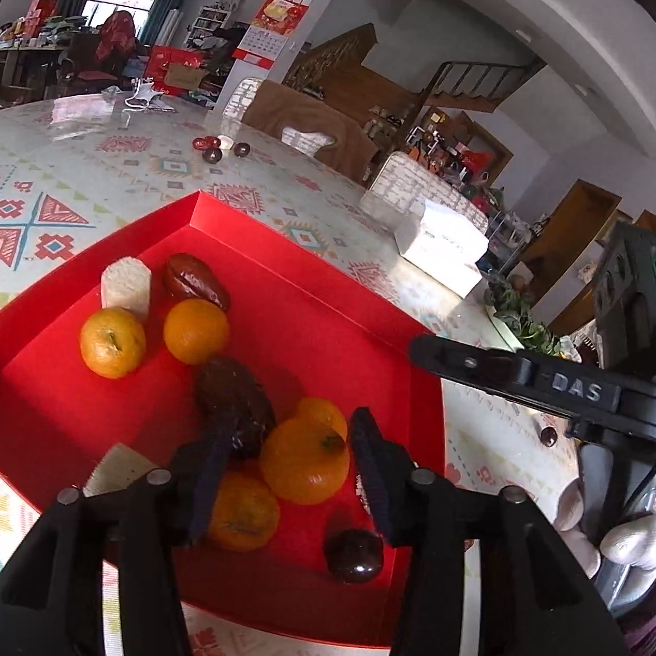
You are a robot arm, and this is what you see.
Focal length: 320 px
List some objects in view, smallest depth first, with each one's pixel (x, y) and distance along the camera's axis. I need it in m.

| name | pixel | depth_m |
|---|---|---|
| dark brown round ball | [352, 556] | 0.113 |
| beige cylindrical piece | [126, 283] | 0.144 |
| dried red date | [186, 276] | 0.176 |
| dark brown round ball | [548, 435] | 0.298 |
| dark brown round ball | [211, 155] | 0.369 |
| white tissue box | [442, 243] | 0.425 |
| white patterned chair | [244, 94] | 0.763 |
| brown cloth | [275, 106] | 0.766 |
| white patterned chair | [401, 180] | 0.838 |
| cardboard box | [178, 75] | 1.815 |

